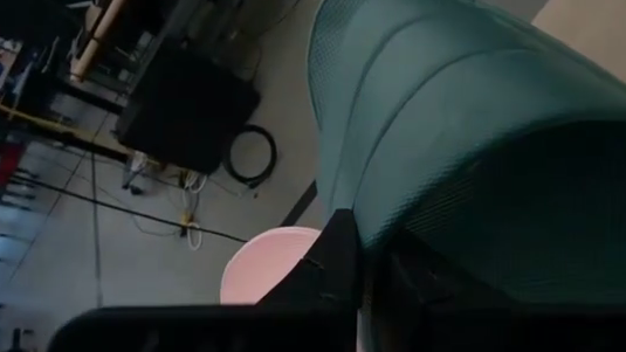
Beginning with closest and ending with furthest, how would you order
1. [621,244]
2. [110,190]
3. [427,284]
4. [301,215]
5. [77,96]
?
[427,284]
[621,244]
[301,215]
[77,96]
[110,190]

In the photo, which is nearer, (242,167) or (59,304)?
(242,167)

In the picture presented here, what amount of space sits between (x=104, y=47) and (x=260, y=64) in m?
0.835

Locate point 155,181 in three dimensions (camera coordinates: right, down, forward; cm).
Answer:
(-111.1, 4.0, 270.0)

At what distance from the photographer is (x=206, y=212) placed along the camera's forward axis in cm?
218.4

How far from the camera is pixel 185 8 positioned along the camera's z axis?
7.187 ft

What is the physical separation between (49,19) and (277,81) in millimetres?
1594

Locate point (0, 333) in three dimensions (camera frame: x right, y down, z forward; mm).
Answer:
(-3090, 1562, 3865)

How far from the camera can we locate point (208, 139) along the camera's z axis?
2.093 meters

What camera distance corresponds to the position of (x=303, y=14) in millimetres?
2152

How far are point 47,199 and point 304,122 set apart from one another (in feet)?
11.380

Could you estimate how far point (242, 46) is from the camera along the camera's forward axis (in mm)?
2498

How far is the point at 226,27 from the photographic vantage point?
2.604 metres

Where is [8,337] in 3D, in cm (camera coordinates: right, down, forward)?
(-288.1, 152.9, 369.7)

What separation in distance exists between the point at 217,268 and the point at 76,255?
2016 mm

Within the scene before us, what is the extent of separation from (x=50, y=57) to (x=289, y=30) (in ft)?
4.979

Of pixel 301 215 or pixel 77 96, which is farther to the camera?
pixel 77 96

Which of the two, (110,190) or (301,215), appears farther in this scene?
(110,190)

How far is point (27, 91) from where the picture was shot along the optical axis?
89.28 inches

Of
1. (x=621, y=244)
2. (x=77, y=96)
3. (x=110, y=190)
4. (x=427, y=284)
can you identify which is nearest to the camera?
(x=427, y=284)

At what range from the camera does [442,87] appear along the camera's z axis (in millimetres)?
91

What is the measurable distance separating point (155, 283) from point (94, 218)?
136.5 centimetres

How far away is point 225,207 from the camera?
2.075 m
